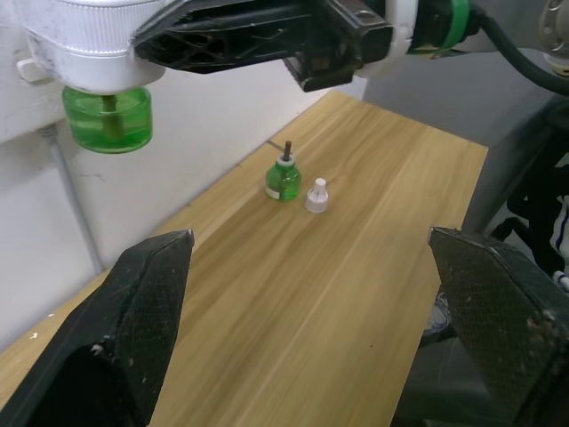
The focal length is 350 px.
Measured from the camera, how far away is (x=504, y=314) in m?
0.070

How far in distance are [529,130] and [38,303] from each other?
1.025m

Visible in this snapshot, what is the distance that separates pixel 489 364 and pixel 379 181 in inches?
16.84

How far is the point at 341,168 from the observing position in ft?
1.646

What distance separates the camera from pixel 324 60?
0.149 metres

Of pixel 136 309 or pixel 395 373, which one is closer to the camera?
pixel 136 309

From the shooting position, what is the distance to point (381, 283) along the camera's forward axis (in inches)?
14.32

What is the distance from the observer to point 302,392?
0.285 meters

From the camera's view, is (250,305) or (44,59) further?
(250,305)

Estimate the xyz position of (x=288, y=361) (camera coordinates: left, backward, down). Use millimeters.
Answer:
(-5, -302, 131)

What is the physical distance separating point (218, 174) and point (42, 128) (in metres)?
0.271

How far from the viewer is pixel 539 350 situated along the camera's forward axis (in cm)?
6.2

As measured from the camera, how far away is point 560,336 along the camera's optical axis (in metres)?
0.058

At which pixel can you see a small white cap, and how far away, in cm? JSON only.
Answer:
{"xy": [317, 196], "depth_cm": 42.6}

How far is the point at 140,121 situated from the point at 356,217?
297mm

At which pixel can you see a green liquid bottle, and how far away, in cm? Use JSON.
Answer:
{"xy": [106, 116], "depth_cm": 17.3}

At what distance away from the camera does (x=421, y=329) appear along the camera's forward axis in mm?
330

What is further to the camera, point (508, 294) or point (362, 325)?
point (362, 325)

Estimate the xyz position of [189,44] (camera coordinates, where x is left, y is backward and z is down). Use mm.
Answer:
(34, -129, -61)
